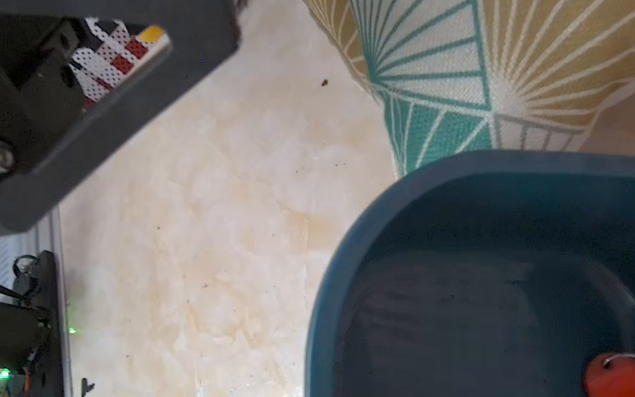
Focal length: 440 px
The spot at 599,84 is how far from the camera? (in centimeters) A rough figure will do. 18
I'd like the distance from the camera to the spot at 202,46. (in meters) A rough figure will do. 0.11
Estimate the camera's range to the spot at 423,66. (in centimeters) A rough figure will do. 19
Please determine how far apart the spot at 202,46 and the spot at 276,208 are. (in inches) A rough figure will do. 10
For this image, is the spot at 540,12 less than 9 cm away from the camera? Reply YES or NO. NO.
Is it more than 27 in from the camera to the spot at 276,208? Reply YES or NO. NO.
